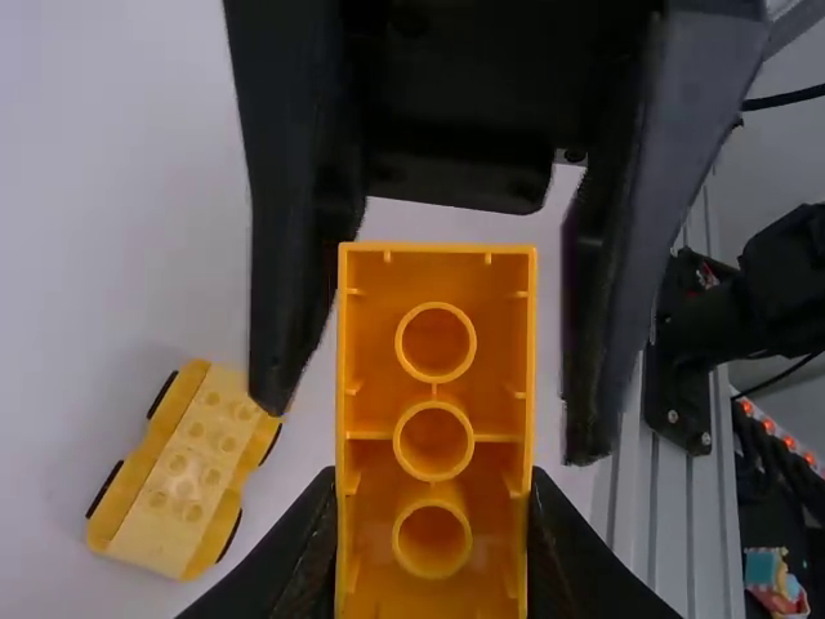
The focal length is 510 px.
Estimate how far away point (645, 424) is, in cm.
40.0
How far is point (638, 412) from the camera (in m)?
0.40
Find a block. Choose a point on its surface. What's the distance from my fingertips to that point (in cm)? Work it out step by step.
Where the fingertips would meet: pixel (426, 497), depth: about 9.5 cm
Block: pixel (433, 415), depth: about 8.9 cm
Ahead = object depth - fingertip depth = 8.9 - 9.5 = -0.6 cm
Right of the fingertips: about 0.1 cm
Down from the fingertips: about -1.7 cm
Distance = sqrt(ahead^2 + right^2 + down^2) = sqrt((-0.6)^2 + 0.1^2 + (-1.7)^2) = 1.8 cm
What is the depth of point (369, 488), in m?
0.09
